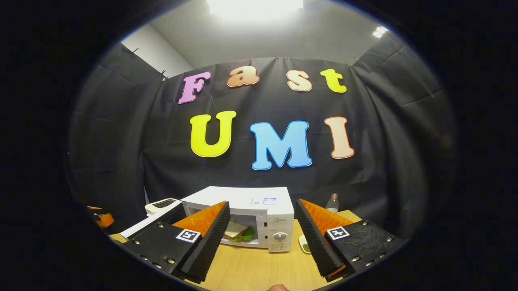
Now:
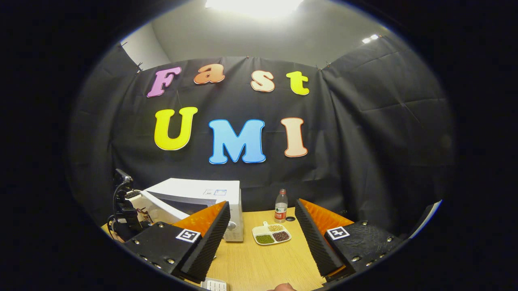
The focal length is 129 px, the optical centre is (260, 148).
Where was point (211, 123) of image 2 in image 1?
[252, 127]
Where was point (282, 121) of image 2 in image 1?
[326, 121]
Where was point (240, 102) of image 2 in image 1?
[281, 103]
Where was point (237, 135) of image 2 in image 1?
[281, 138]
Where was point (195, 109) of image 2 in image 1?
[233, 113]
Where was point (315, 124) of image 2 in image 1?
[358, 122]
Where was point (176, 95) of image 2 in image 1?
[210, 99]
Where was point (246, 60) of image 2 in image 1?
[277, 60]
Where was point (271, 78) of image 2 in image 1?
[306, 77]
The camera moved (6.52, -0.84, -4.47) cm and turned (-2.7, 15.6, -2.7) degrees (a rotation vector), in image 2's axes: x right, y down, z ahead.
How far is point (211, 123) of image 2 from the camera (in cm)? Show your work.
In image 1: (252, 127)
Lens distortion: small
With the camera's turn undone = (252, 127) rotated by (2.7, -15.6, 2.7) degrees = (216, 118)
Parallax in x = 216 - 211 = 5 px, too small to triangulate
Depth by eye: about 73.0 cm
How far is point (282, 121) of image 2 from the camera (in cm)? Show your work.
In image 1: (326, 121)
Lens distortion: too large to triangulate
Depth by eye: about 82.0 cm
